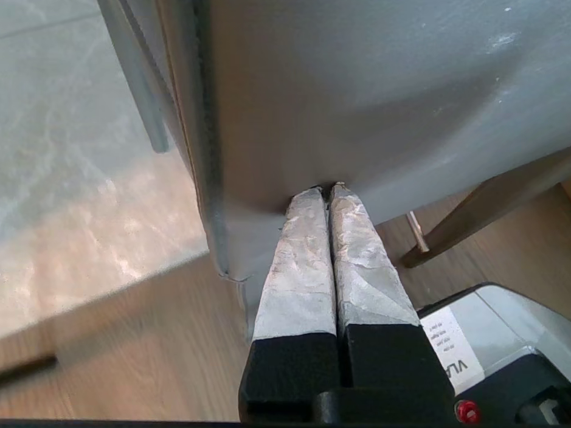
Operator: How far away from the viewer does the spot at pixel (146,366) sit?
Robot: I'd say 68.8 cm.
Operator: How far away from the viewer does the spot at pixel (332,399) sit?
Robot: I'd say 6.2 cm.
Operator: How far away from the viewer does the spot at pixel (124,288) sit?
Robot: I'd say 72.7 cm.
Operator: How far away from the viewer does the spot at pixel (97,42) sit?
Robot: I'd say 90.4 cm.
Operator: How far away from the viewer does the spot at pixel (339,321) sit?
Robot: I'd say 8.4 cm.
